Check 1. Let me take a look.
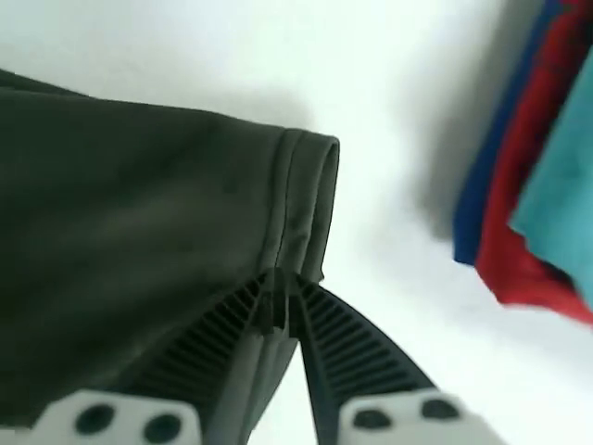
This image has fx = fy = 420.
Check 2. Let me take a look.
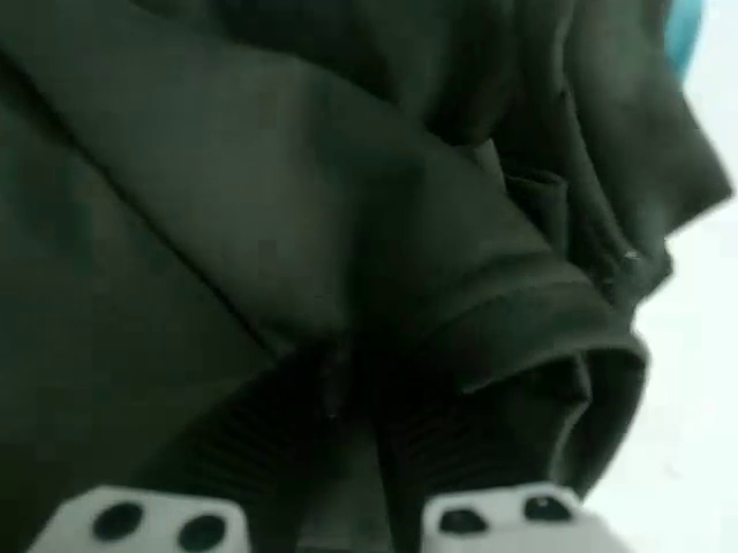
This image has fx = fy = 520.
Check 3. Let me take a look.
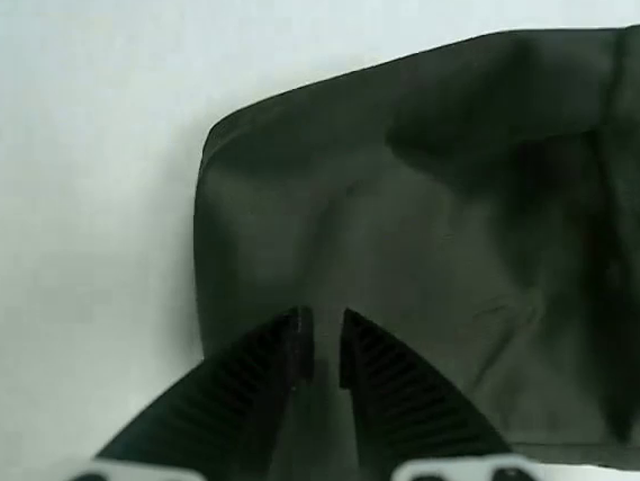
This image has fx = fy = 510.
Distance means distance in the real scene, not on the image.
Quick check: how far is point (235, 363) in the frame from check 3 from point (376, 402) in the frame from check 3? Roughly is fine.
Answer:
About 3 cm.
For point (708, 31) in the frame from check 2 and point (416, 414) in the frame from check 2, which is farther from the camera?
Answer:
Point (708, 31) in the frame from check 2.
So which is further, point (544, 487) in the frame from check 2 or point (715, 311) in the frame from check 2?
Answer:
Point (715, 311) in the frame from check 2.
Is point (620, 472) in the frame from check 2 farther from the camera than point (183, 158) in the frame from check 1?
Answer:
Yes.
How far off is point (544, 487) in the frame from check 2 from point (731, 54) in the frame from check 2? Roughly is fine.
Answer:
About 19 cm.
